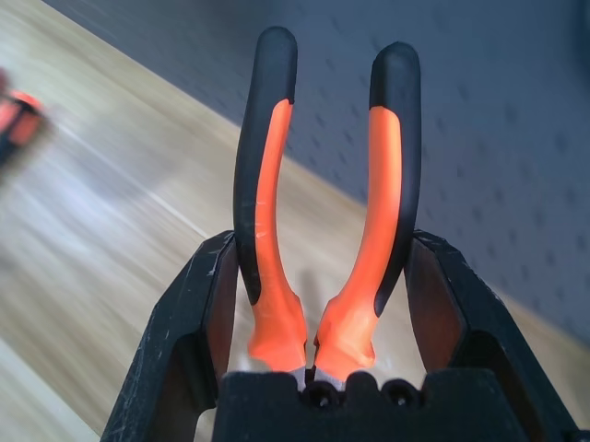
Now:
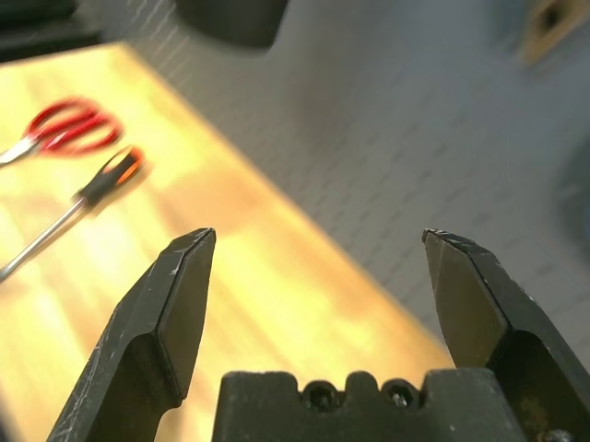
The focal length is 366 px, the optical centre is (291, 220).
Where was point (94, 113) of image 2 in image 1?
out of view
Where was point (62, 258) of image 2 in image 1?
out of view
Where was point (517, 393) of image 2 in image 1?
on the gripper
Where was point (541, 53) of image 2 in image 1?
out of view
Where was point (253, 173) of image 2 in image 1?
[182, 99]
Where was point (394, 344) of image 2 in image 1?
hidden
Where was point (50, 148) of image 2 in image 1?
out of view
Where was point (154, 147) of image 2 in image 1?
[56, 94]
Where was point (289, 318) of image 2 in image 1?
hidden
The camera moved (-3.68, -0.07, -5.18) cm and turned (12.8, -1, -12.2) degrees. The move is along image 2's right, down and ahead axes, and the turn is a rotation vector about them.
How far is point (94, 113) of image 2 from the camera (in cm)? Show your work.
Match in image 1: out of view, so can't triangulate
Depth by eye ≈ 43.7 cm
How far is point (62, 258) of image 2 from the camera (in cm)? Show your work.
Match in image 1: out of view, so can't triangulate
Depth by eye ≈ 31.6 cm
